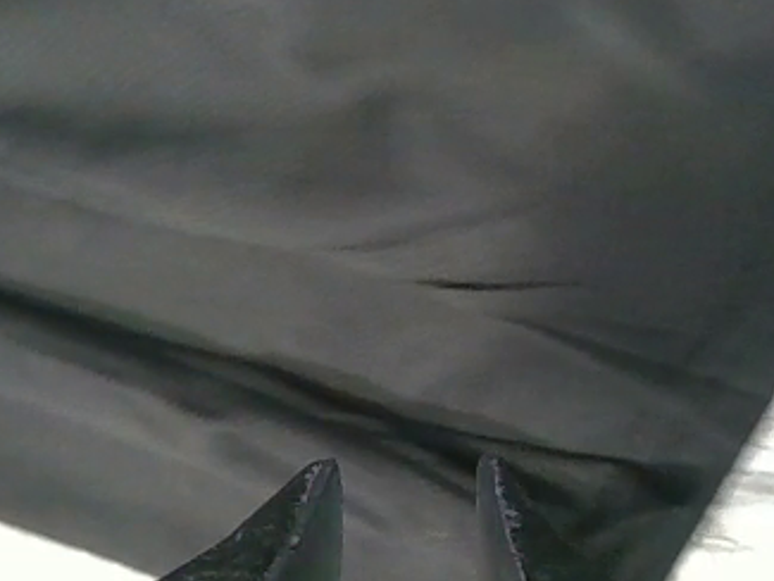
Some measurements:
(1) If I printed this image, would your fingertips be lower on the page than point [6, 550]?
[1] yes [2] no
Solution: 2
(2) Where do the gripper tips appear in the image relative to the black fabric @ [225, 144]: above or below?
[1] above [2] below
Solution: 2
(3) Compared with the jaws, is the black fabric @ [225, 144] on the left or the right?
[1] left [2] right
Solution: 1
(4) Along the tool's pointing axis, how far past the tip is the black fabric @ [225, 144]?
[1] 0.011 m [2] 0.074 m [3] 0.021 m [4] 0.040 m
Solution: 2
